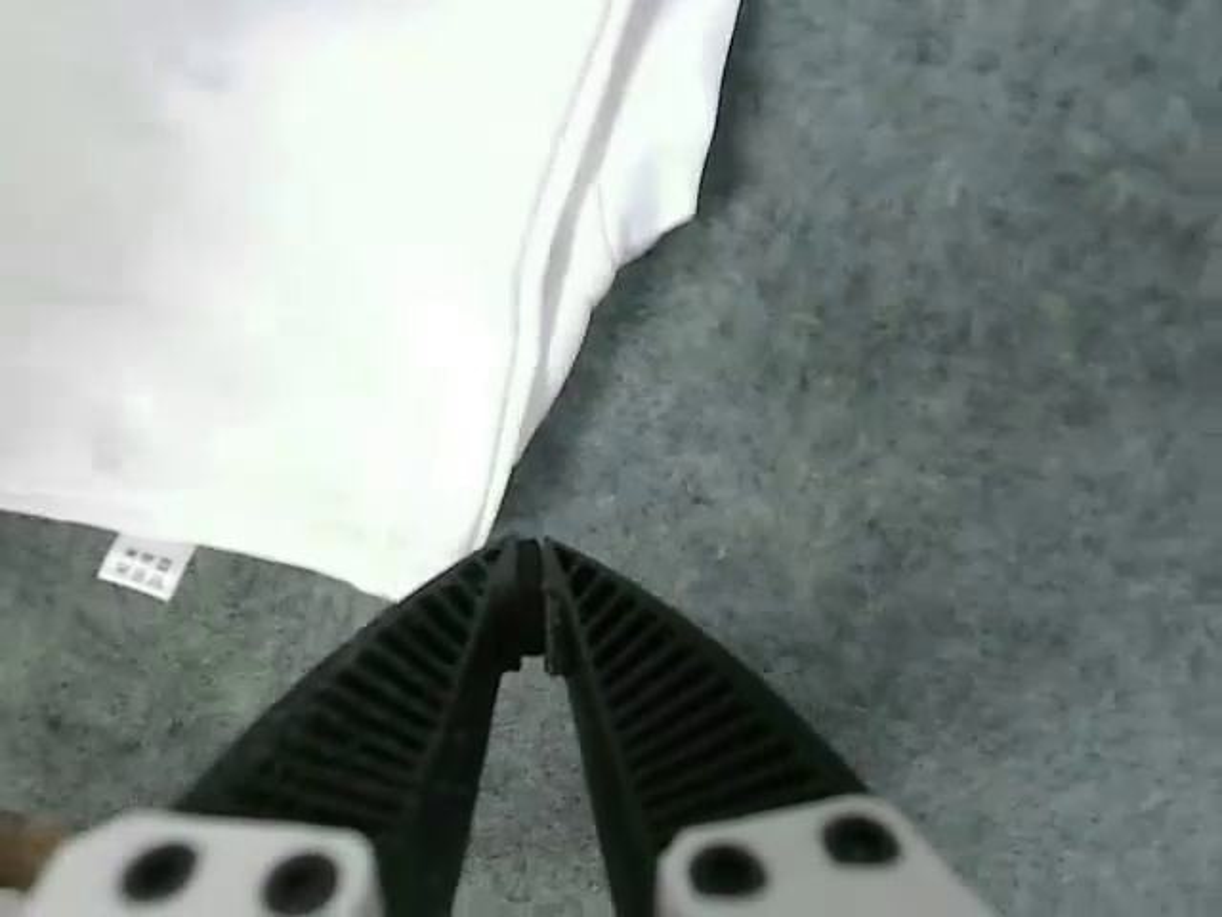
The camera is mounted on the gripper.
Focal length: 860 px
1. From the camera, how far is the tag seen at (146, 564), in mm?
187 millimeters
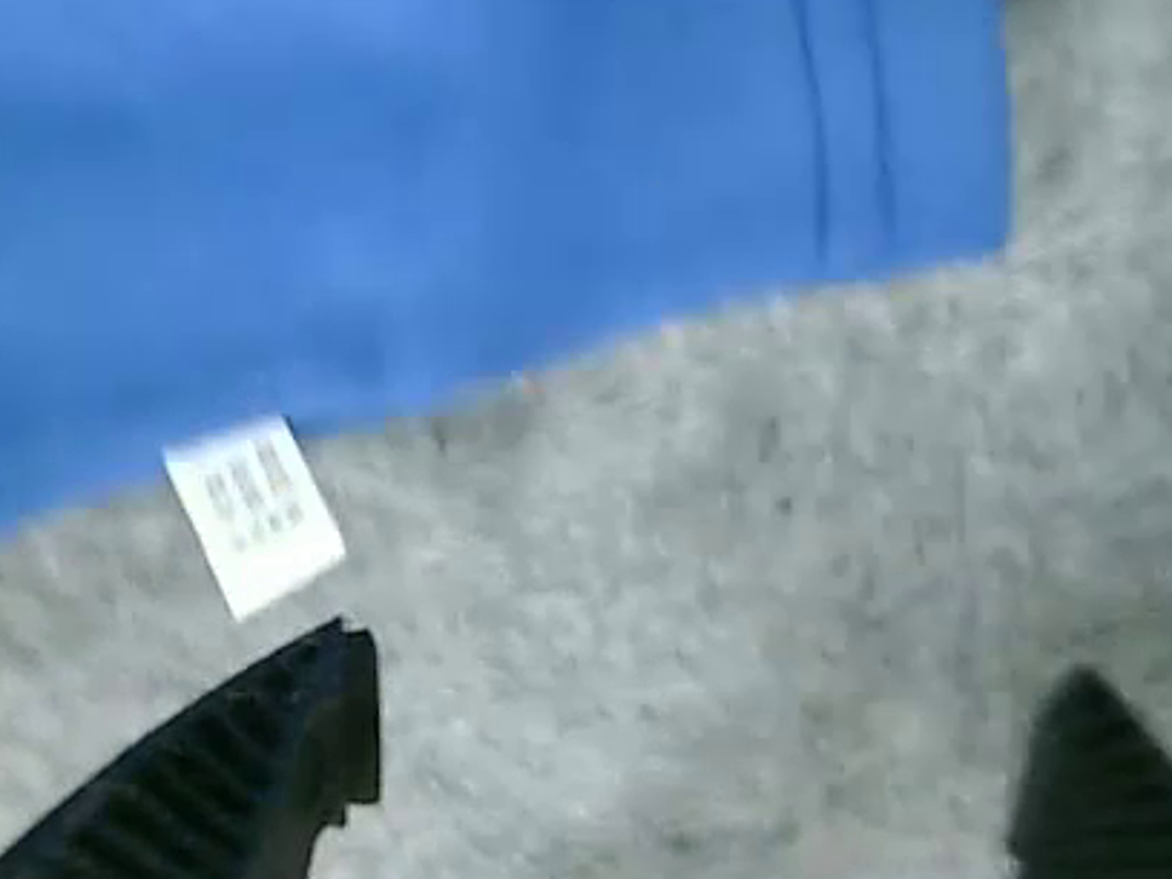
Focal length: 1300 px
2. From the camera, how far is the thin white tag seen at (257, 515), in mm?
173 millimeters
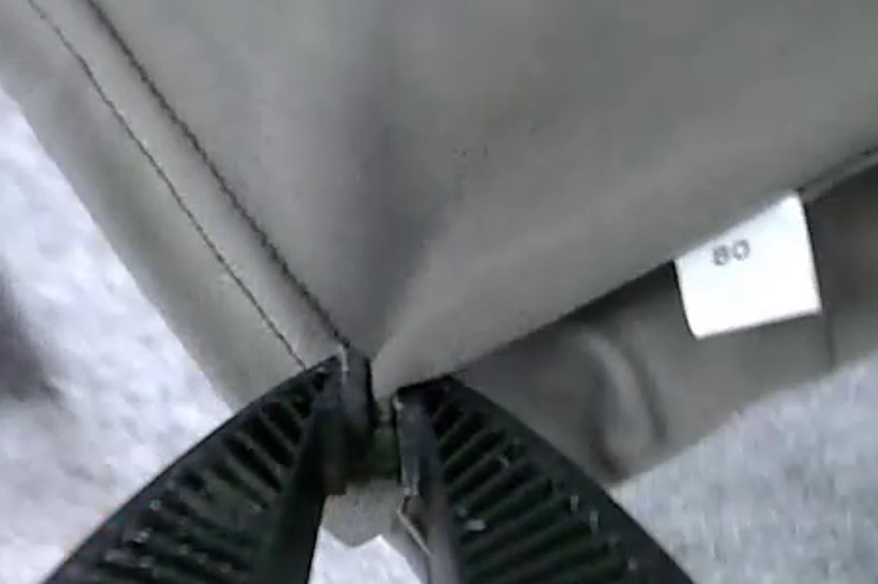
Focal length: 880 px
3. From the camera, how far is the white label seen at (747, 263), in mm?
142 millimeters
